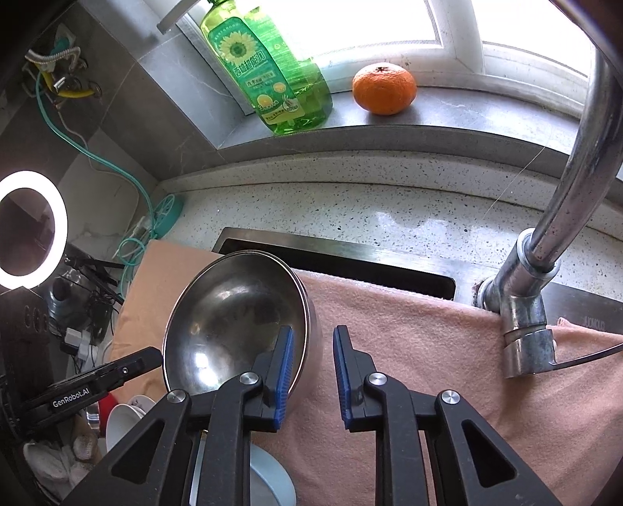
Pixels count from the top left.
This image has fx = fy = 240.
Question: what depth is point (376, 201) at
Roughly is fine.
Answer: Around 29cm

Question: Of point (443, 380) and point (164, 311), is the latter farther from the camera?
Answer: Yes

Question: Range to point (326, 245)? Roughly is fine.
Answer: Around 29cm

Question: From where this photo was taken, how far away is point (223, 79)? Roughly is fine.
Answer: Around 32cm

